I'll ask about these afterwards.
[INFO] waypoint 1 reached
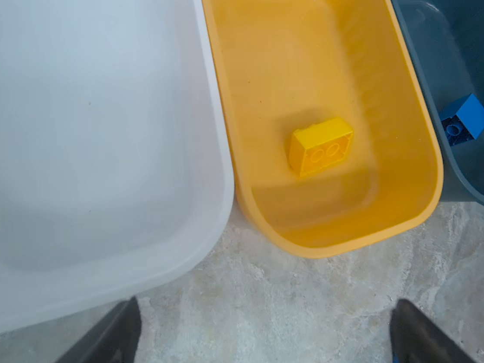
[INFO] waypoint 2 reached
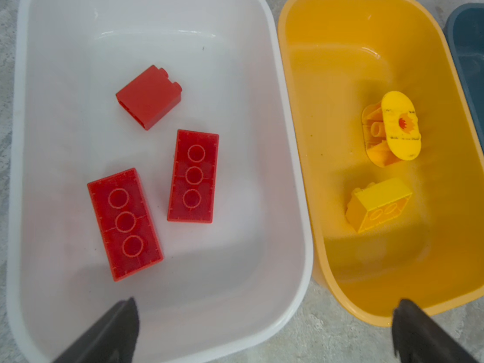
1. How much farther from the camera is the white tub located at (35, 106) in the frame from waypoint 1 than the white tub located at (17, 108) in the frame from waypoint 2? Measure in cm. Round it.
4 centimetres
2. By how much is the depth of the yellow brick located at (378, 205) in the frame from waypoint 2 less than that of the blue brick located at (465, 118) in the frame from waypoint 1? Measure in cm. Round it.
6 centimetres
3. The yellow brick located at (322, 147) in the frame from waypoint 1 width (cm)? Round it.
4 centimetres
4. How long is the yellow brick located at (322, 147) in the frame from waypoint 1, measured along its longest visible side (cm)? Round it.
6 centimetres
